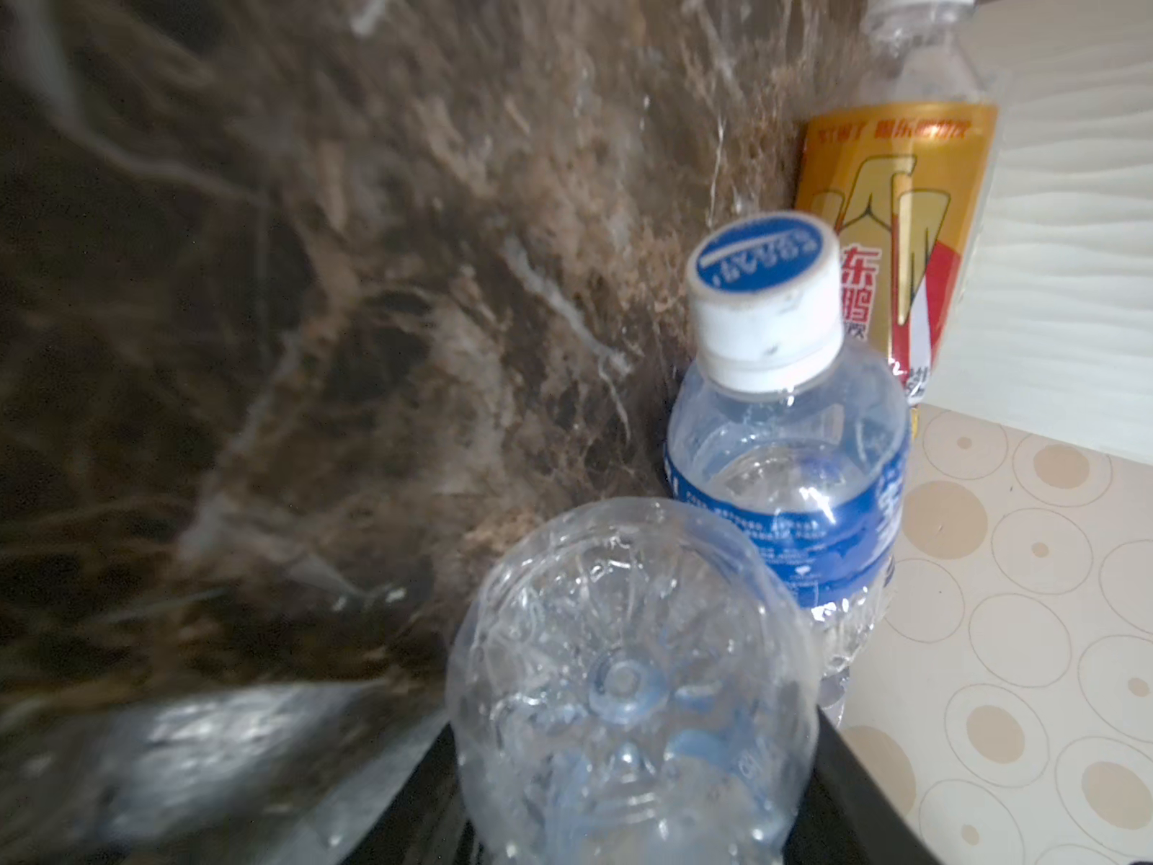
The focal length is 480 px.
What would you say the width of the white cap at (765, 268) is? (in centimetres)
The span of the white cap at (765, 268) from edge to edge is 2.9 centimetres.
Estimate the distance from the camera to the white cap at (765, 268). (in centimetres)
The white cap at (765, 268) is at a depth of 9.4 centimetres.
